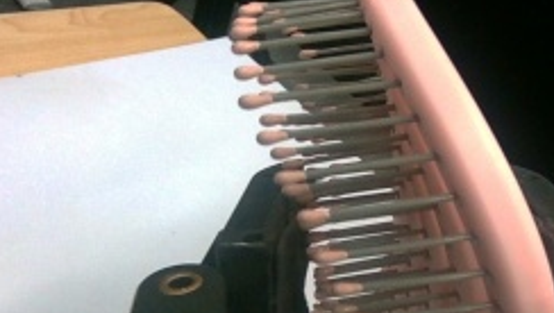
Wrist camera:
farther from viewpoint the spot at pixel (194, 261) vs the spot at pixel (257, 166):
spot at pixel (257, 166)
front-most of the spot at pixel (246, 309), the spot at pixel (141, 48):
spot at pixel (246, 309)
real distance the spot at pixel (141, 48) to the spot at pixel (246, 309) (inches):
17.7
